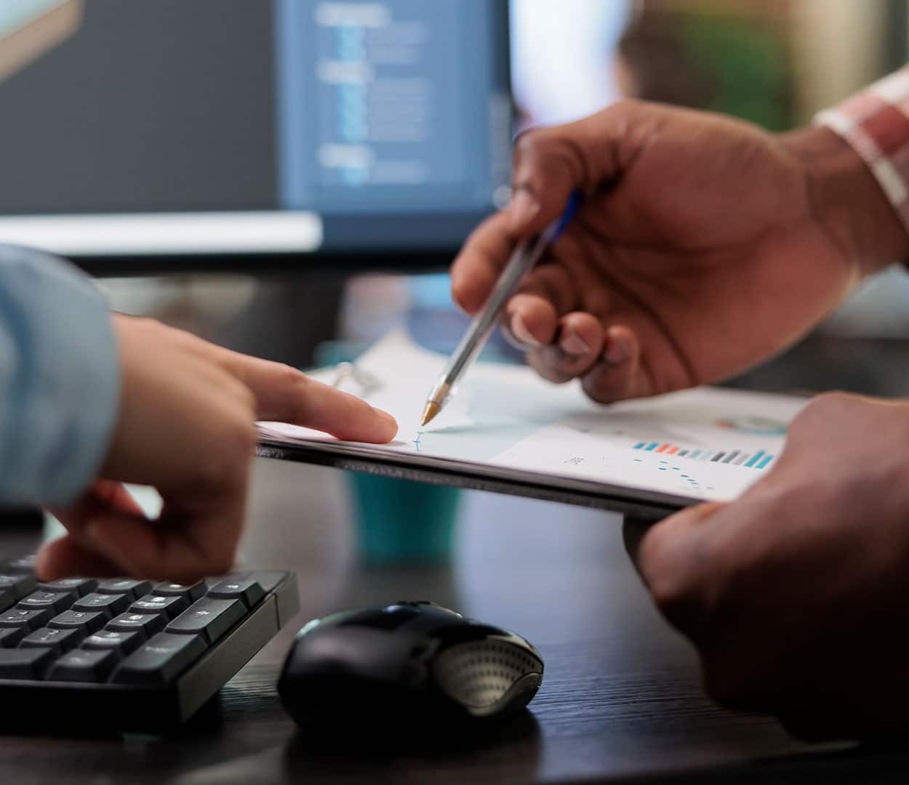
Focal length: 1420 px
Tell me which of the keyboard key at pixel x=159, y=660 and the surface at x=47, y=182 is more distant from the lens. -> the surface at x=47, y=182
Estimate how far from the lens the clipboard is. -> 570mm
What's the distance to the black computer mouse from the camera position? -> 459mm
